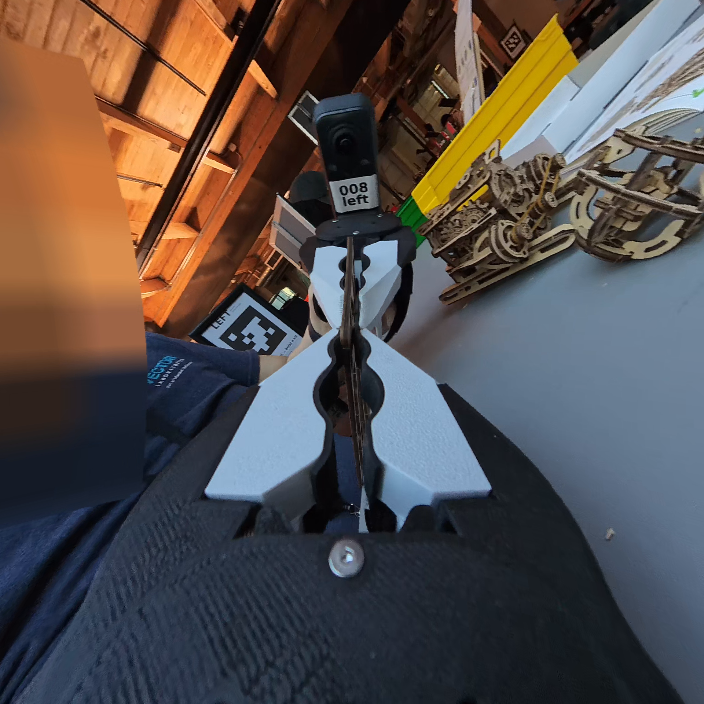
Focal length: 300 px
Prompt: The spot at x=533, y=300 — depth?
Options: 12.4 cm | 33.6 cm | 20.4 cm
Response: 20.4 cm

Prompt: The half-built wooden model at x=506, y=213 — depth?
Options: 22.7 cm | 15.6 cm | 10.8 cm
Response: 22.7 cm

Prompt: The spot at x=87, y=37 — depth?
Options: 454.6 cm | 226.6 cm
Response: 226.6 cm

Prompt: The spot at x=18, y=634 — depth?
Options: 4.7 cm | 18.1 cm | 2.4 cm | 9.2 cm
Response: 18.1 cm

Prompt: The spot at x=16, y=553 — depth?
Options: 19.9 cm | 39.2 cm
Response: 19.9 cm

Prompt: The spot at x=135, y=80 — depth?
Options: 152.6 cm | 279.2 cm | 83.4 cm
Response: 279.2 cm

